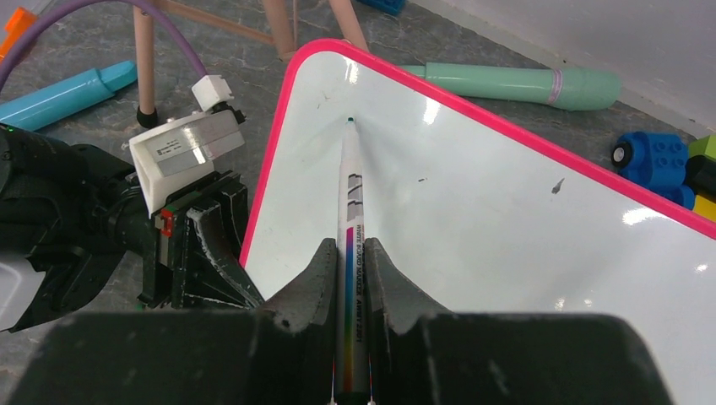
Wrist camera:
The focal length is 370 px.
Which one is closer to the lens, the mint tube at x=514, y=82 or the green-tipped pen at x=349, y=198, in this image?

The green-tipped pen

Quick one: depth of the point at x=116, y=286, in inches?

14.3 inches

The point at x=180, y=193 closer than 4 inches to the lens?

No

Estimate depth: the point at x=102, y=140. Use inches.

15.7 inches

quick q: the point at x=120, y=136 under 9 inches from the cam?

No

